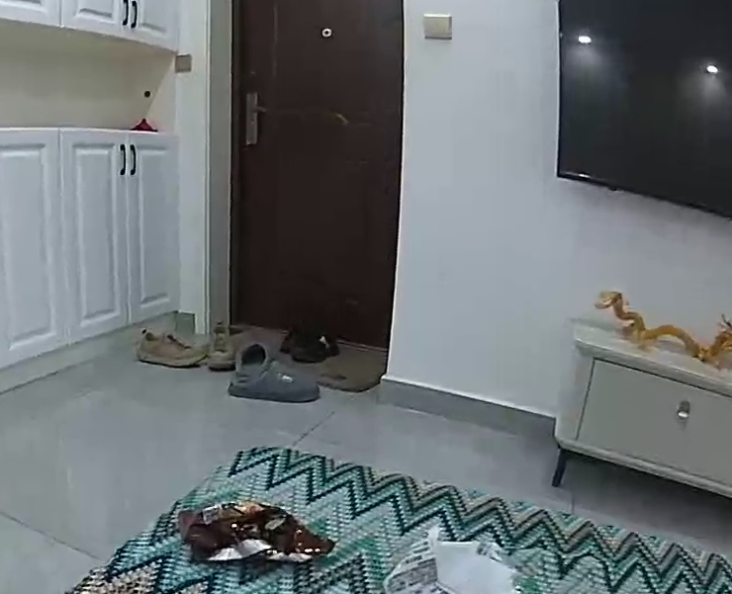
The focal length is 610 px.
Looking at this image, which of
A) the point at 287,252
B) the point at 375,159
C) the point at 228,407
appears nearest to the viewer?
the point at 228,407

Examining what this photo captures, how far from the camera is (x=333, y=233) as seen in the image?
268.5 centimetres

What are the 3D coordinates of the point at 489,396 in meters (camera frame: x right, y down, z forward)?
(0.405, 0.306, 1.939)

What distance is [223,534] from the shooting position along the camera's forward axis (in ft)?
1.258

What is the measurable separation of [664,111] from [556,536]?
1.507 m

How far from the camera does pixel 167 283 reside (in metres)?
2.687

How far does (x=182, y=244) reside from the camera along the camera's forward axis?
2.707 meters

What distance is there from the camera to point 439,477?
1560 millimetres

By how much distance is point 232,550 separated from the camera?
37.2cm

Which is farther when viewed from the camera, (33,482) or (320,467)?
(33,482)

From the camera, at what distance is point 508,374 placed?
1.902 m

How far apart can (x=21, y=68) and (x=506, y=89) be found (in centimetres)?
166.0

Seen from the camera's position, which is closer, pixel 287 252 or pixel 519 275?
pixel 519 275

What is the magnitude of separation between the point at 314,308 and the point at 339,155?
70.6 cm

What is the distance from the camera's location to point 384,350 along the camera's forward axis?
2.566m

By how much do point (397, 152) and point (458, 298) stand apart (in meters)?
0.871

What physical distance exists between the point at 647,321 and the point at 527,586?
4.998 ft

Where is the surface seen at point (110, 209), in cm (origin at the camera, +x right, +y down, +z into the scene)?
(-98.7, -38.8, 226.9)

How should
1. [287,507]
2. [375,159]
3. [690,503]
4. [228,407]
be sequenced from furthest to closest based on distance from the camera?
[375,159], [228,407], [690,503], [287,507]

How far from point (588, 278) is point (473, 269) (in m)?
0.361

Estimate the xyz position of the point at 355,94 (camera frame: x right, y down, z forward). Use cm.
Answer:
(-0.8, -88.8, 256.0)

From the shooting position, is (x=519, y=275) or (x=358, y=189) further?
(x=358, y=189)

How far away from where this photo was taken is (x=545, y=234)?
1792 mm
